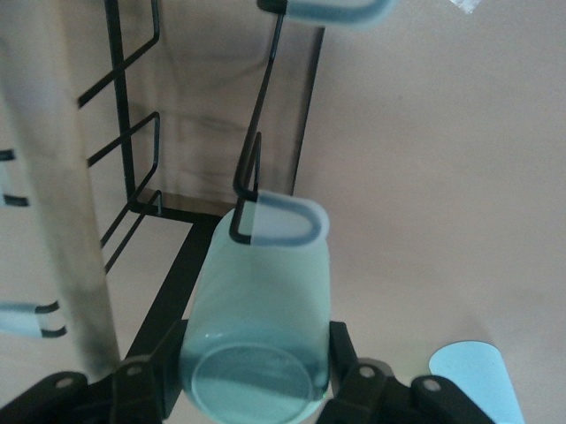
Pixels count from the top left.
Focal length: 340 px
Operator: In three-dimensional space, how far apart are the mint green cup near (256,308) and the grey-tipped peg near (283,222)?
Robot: 3.7 centimeters
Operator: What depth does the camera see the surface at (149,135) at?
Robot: 25.3 centimeters
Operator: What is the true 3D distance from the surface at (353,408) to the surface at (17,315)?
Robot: 13.7 centimeters
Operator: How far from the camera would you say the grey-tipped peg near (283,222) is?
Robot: 11.0 centimeters
